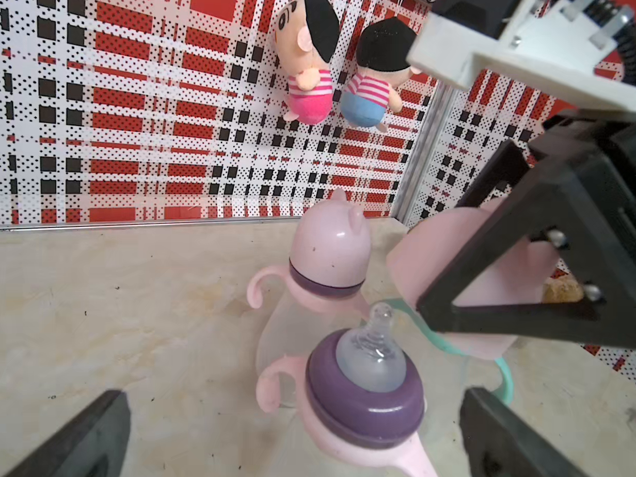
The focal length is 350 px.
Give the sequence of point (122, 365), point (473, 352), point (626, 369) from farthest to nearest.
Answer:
point (626, 369), point (122, 365), point (473, 352)

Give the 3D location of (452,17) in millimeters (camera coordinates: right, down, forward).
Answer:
(55, -86, 142)

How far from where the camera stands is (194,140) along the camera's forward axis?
0.569m

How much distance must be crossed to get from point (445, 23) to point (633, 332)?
4.92 inches

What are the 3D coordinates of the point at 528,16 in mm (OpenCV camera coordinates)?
(80, -80, 134)

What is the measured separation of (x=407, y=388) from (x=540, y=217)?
110 millimetres

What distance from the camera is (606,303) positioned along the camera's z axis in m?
0.127

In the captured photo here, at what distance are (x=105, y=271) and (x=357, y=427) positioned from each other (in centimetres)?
36.6

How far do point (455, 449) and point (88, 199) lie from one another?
0.568 meters

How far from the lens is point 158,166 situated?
55.6 centimetres

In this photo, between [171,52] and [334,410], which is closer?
[334,410]

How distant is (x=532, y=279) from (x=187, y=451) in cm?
26.7

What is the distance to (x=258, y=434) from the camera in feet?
1.005

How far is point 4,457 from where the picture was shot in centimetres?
23.4

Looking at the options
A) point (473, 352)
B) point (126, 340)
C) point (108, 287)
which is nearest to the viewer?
point (473, 352)

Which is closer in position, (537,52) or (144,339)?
(537,52)

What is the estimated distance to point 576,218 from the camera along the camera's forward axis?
0.120 m

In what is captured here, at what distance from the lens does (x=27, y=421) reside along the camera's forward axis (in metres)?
0.256

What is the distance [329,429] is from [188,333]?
0.768ft

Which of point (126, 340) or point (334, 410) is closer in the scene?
point (334, 410)

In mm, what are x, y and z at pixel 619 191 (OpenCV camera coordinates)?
(93, -14, 115)

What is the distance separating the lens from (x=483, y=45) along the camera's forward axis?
139mm

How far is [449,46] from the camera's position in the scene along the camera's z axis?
0.477ft
